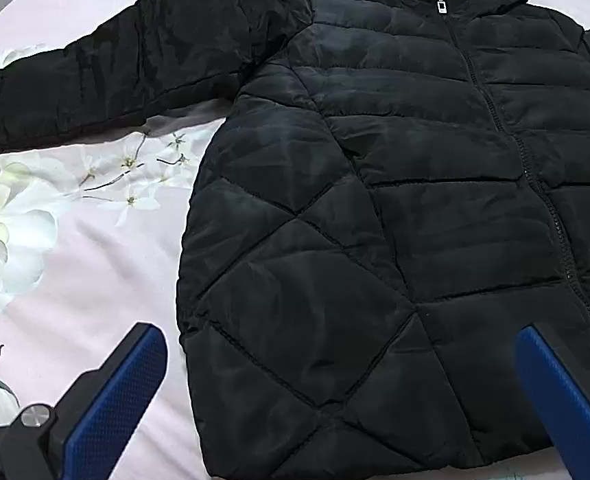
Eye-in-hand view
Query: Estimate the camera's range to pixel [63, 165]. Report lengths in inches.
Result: 12.3
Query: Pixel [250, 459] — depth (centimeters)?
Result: 16.3
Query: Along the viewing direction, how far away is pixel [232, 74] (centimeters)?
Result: 31.0
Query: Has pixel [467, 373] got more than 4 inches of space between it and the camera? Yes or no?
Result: yes
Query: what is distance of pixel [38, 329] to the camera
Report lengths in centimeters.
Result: 24.2
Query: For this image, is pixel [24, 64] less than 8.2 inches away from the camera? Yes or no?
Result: no
